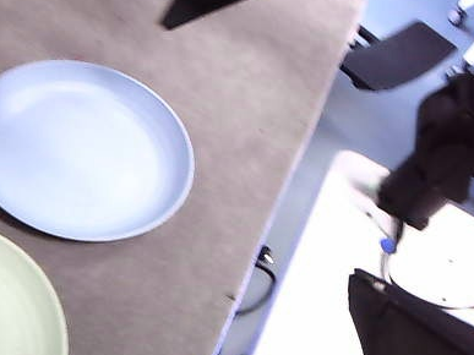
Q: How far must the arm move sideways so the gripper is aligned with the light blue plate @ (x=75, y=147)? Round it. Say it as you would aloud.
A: eight centimetres to the left
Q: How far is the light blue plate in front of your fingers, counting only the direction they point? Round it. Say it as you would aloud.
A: thirty-seven centimetres
